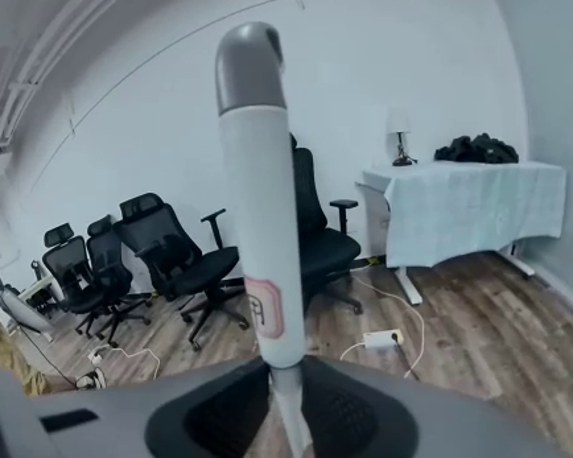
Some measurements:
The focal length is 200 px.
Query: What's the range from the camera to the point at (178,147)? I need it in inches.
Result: About 57.4 inches.
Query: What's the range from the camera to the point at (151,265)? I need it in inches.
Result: About 44.2 inches.
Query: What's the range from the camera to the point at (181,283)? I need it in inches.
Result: About 41.9 inches.
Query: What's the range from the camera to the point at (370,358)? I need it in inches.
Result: About 31.2 inches.
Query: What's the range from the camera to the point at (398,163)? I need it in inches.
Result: About 47.6 inches.
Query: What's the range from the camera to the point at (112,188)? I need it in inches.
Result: About 64.4 inches.
